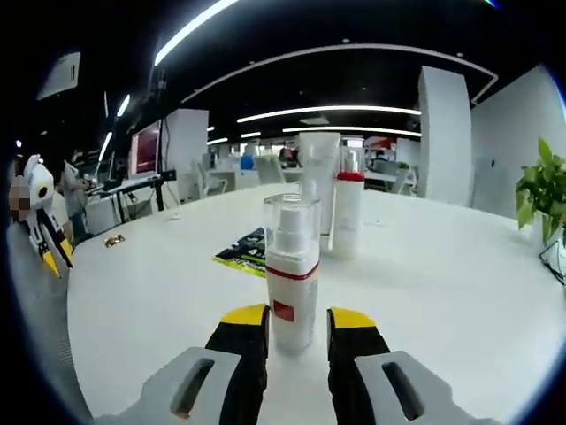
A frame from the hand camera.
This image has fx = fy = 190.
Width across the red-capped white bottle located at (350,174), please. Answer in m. 0.04m wide.
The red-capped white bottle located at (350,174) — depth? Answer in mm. 238mm, roughly.
